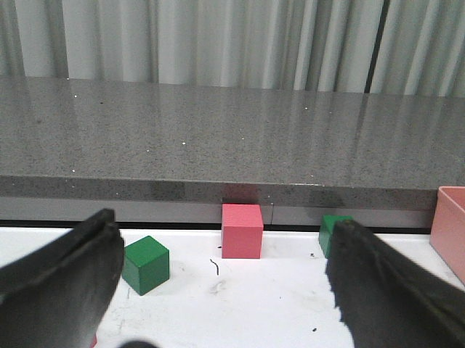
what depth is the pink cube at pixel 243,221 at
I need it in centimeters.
Roughly 53 centimeters.
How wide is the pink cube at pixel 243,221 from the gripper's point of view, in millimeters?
My estimate is 60 millimeters.
